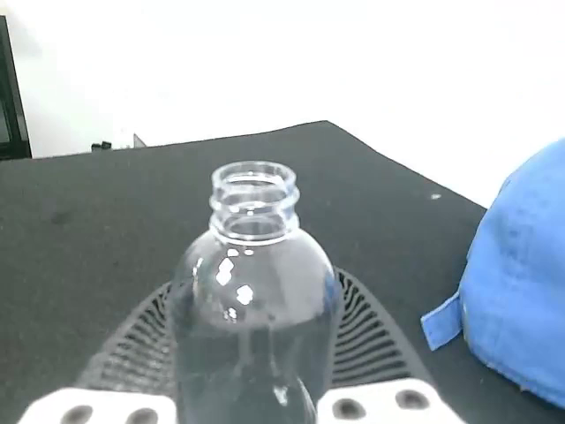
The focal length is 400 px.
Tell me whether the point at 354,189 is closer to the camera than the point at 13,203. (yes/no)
no
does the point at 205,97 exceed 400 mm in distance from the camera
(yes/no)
yes
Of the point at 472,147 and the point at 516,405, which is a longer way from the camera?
the point at 472,147
